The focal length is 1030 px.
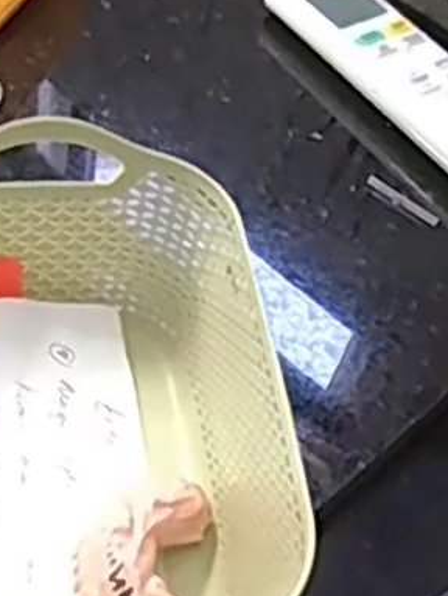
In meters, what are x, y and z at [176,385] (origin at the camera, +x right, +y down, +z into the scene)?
(-0.018, 0.032, 0.380)

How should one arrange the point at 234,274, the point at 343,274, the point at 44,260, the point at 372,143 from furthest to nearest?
the point at 372,143
the point at 343,274
the point at 44,260
the point at 234,274

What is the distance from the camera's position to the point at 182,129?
0.471 m

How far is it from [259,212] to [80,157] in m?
0.125

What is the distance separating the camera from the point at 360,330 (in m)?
0.417

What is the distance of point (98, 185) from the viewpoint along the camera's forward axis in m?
0.348

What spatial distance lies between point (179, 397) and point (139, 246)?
0.188 feet

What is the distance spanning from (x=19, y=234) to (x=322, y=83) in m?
0.204

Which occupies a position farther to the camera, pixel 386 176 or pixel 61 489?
pixel 386 176

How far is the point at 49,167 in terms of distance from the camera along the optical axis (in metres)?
0.338

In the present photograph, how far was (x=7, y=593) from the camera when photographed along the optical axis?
320mm

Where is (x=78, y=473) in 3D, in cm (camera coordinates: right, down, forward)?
(-5.0, 6.0, 34.9)

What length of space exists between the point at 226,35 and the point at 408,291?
17.4 centimetres

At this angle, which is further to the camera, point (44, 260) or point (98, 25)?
point (98, 25)

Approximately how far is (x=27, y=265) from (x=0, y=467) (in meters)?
0.073

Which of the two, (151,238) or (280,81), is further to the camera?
(280,81)

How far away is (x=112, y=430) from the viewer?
360 mm

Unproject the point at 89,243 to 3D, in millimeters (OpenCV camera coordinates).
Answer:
(-48, -19, 366)

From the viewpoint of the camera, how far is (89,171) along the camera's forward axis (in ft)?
1.124

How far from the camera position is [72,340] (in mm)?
370

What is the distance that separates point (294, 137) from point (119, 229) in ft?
0.471

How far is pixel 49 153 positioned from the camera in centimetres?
33.4

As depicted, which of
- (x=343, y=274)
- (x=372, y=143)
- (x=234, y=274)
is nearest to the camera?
(x=234, y=274)
